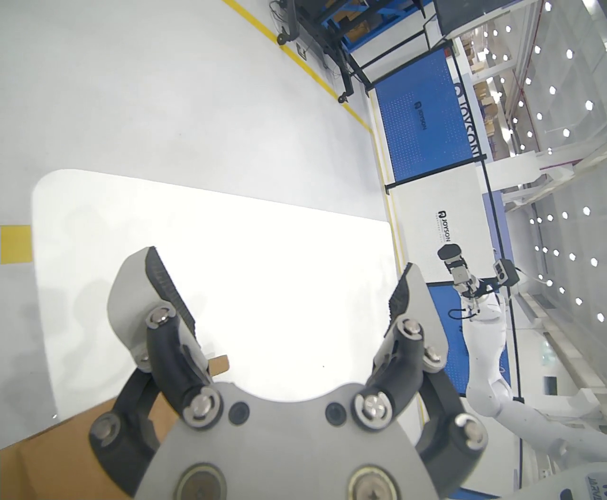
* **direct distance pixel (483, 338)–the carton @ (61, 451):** 91.1 cm
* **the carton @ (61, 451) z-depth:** 14.4 cm
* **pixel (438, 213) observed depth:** 295.3 cm
